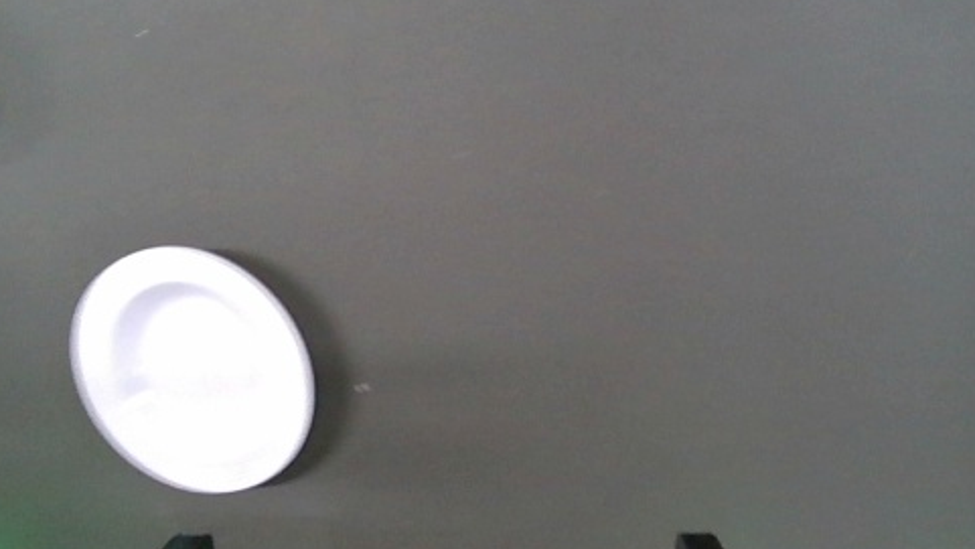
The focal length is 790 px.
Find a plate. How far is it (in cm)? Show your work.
Location: (189, 361)
Endpoints: (133, 253), (250, 487)
Apparent size = sqrt((250 - 133)^2 + (487 - 253)^2) = 262 px
Actual size: about 22.0 cm
Depth = focal length * actual size / apparent size = 790 * 22.0 / 262 = 66.3 cm
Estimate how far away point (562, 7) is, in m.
0.544
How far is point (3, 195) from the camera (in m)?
0.693
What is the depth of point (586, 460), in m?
0.635
